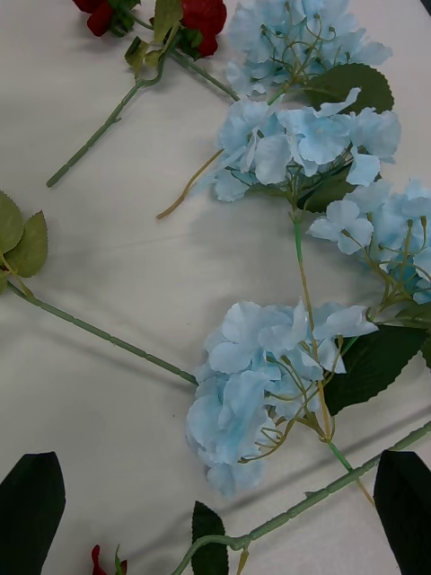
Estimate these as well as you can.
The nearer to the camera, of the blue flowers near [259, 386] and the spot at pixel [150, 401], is the blue flowers near [259, 386].
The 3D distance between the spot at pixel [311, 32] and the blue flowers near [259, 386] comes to 37.4 centimetres.
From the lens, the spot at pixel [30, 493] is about 8.5 centimetres away.
